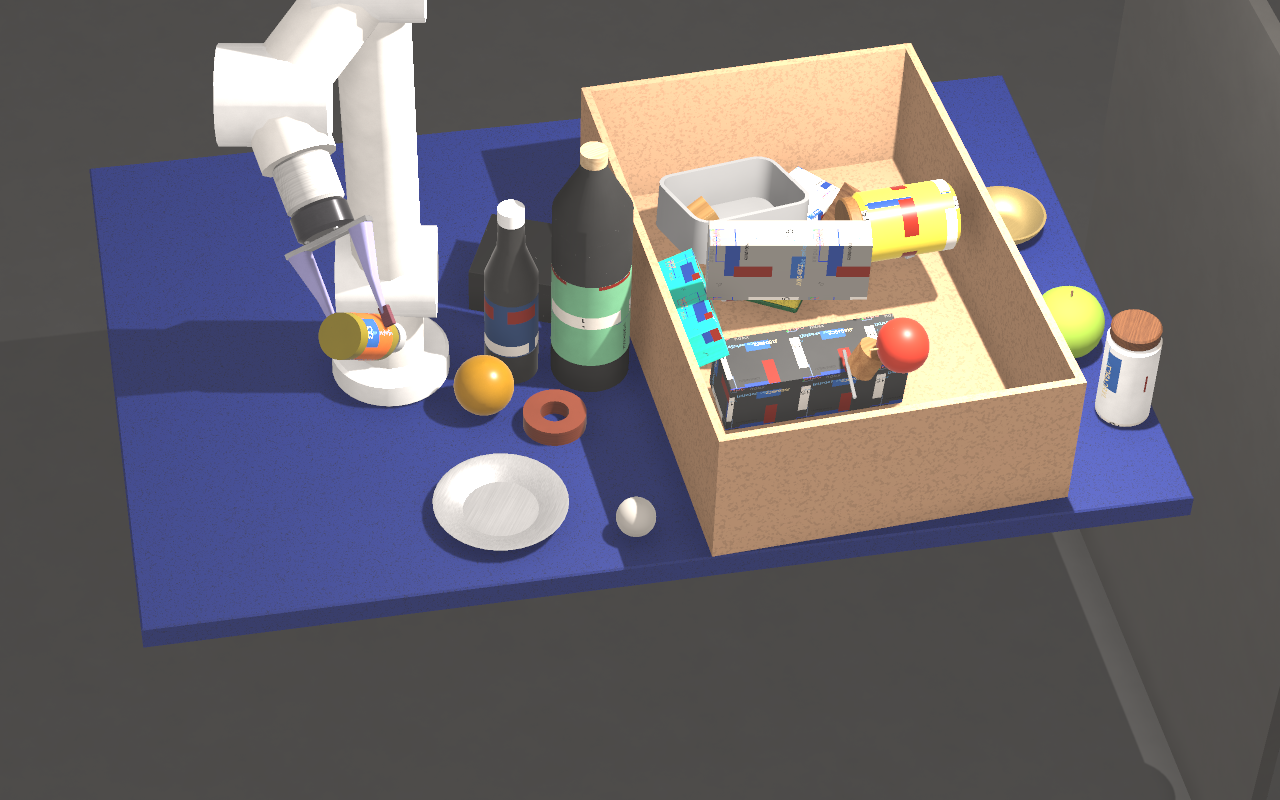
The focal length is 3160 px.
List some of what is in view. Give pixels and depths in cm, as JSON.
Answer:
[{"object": "jar", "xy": [1129, 368], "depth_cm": 343.9}, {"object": "bottle", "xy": [591, 276], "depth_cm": 340.7}]

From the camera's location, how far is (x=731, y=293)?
345.6 centimetres

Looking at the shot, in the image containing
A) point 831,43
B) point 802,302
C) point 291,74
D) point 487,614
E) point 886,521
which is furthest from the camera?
point 831,43

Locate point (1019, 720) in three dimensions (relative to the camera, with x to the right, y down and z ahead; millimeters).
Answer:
(497, 419, 4133)

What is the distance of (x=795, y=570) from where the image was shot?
431.8 centimetres

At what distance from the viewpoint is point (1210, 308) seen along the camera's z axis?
12.330 feet

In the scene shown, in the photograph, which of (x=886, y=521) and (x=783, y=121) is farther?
(x=783, y=121)

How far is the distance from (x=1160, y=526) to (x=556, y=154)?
3.012 ft

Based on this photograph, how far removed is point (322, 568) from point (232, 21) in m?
2.055

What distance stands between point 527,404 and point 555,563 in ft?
0.741

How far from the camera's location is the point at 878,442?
329.0 cm

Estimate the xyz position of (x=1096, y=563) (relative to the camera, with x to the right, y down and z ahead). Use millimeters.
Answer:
(626, 224, 4329)

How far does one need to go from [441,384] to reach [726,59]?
1.748 metres

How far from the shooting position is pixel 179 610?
3.271m

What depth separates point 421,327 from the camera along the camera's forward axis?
3487 millimetres

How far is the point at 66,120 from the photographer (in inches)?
196.26

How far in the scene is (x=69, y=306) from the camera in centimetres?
466.9

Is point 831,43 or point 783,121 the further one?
point 831,43
